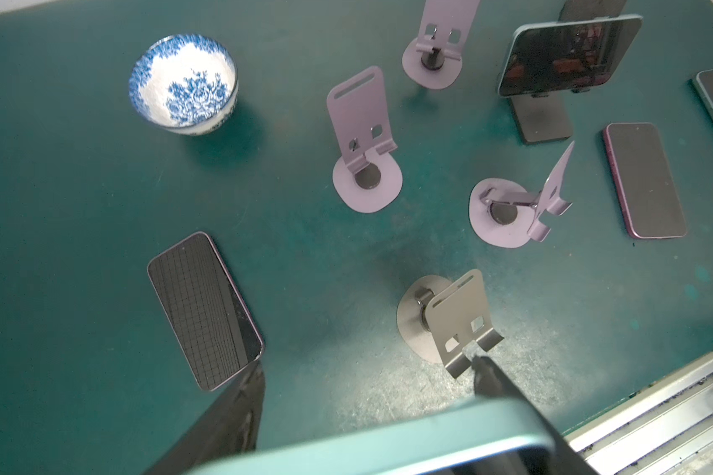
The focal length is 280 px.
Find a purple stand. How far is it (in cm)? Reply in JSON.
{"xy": [457, 0], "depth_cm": 31.5}
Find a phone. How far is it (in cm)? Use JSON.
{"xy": [636, 154], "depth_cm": 36.9}
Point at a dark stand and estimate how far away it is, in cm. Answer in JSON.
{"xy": [541, 114], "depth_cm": 38.2}
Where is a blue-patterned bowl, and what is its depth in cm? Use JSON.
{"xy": [183, 82], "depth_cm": 36.0}
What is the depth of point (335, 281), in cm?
32.2
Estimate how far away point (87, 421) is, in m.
0.278
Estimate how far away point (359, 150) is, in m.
0.296
